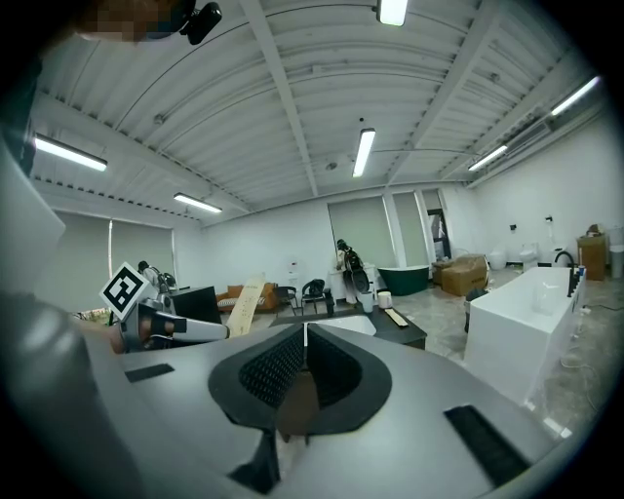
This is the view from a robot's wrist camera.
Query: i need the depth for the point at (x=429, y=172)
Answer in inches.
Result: Around 124.0 in.
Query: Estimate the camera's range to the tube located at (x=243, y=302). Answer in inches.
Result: Roughly 9.4 in from the viewpoint.
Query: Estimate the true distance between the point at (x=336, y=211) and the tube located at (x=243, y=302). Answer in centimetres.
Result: 393.0 cm or so.
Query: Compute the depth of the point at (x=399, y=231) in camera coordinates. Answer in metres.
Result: Somewhere near 3.571 m.
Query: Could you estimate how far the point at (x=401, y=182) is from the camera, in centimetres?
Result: Roughly 341.1 cm.
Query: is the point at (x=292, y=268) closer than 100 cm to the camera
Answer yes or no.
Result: No
